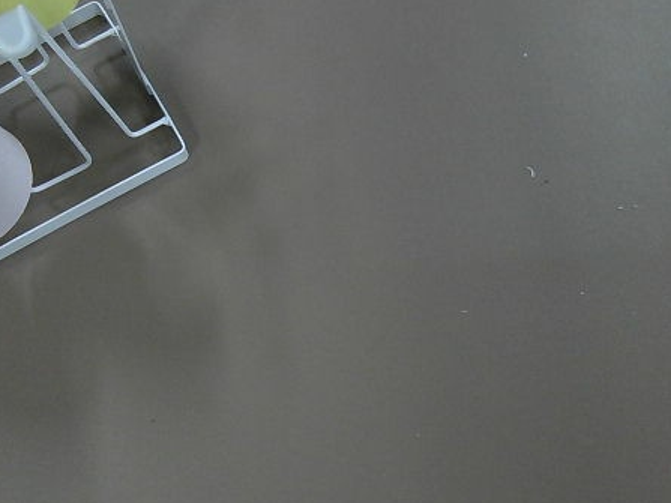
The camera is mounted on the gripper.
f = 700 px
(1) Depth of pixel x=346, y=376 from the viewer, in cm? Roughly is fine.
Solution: About 42 centimeters from the camera.
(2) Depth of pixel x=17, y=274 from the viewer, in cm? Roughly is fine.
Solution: About 43 centimeters from the camera.
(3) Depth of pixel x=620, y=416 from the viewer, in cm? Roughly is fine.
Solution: About 42 centimeters from the camera.
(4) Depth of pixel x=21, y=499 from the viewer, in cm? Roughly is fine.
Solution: About 39 centimeters from the camera.
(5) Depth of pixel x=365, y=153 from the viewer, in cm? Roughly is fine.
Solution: About 46 centimeters from the camera.
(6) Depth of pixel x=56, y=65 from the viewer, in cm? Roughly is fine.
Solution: About 47 centimeters from the camera.
